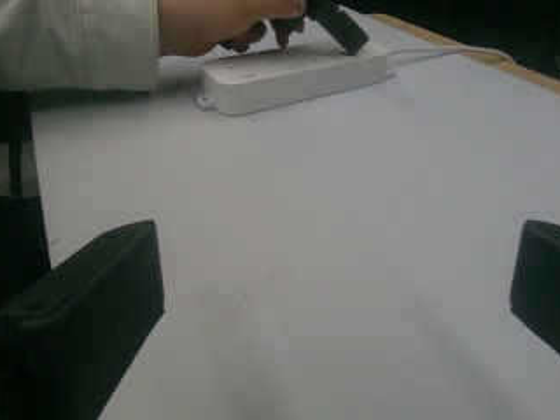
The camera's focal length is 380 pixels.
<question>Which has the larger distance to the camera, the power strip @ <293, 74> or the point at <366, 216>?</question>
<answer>The power strip @ <293, 74></answer>
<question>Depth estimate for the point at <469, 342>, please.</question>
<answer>Approx. 18.2 cm</answer>
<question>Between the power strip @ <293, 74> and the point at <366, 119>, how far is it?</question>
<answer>Approx. 8.2 cm</answer>
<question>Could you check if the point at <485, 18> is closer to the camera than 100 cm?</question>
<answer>Nope</answer>
